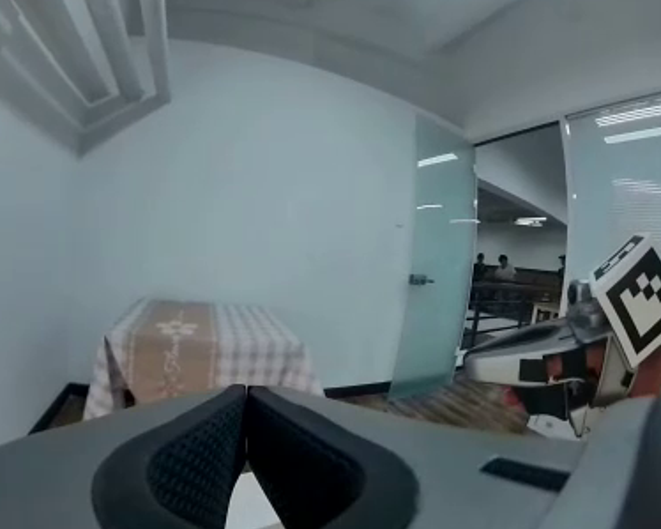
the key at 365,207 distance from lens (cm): Not in this picture.
